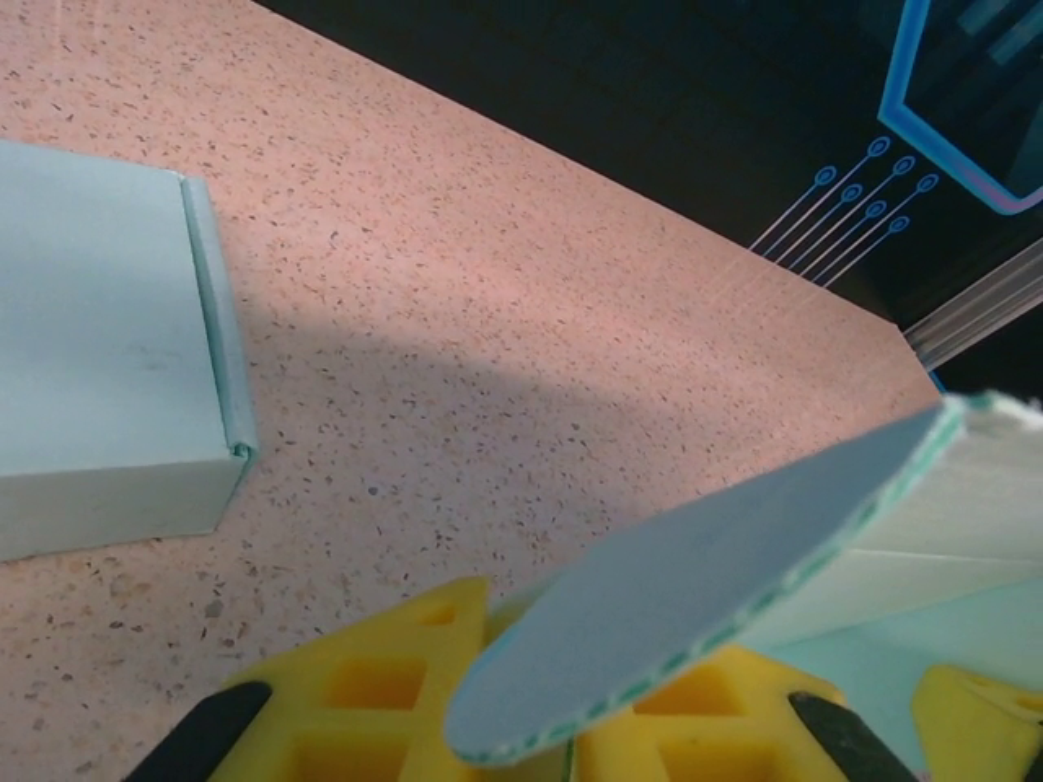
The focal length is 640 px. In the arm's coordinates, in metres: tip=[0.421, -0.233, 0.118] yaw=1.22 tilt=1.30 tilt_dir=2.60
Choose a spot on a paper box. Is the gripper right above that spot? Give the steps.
Paper box: pixel (127, 440)
Spot straight below the gripper: (295, 770)
Gap right in the picture ≈ -0.066 m
Gap up in the picture ≈ 0.049 m
Picture right, in the arm's axes = (cos(yaw), sin(yaw)) = (cos(1.22), sin(1.22)) = (0.344, 0.939)
Picture up, in the arm's axes = (-sin(yaw), cos(yaw)) = (-0.939, 0.344)
Move = gap right * picture right + gap up * picture up = -0.066 * (0.344, 0.939) + 0.049 * (-0.939, 0.344) = (-0.069, -0.045) m
New position = tip + move = (0.421, -0.233) + (-0.069, -0.045) = (0.352, -0.278) m
Length of the move = sqrt((-0.069)^2 + (-0.045)^2) = 0.082 m
Lined up (within 0.02 m)? 0.082 >= 0.02, so no
